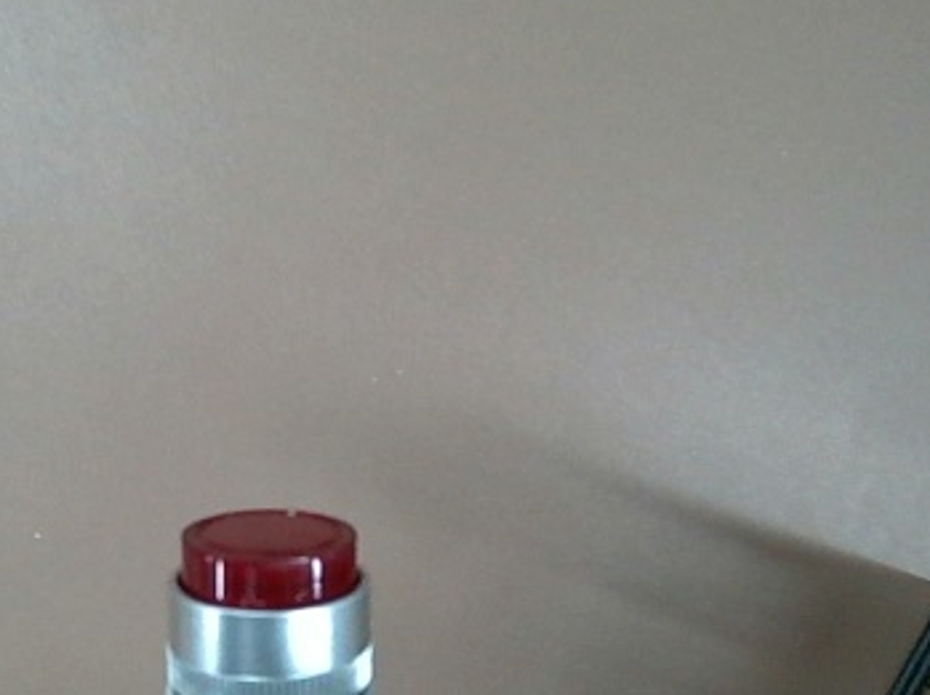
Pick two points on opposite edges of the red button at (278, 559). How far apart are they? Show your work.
True span ~ 2.3 cm
Endpoints: (182, 559), (355, 559)
Apparent span = 355 - 182 = 173 px
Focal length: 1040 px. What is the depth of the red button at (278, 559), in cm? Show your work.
Depth = focal length * true span / apparent span = 1040 * 2.3 / 173 = 13.8 cm
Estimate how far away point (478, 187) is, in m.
0.37
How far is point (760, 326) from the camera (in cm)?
39.1
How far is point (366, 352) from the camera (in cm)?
38.3
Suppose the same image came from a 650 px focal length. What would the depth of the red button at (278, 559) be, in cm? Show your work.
Depth = focal length * true span / apparent span = 650 * 2.3 / 173 = 8.6 cm
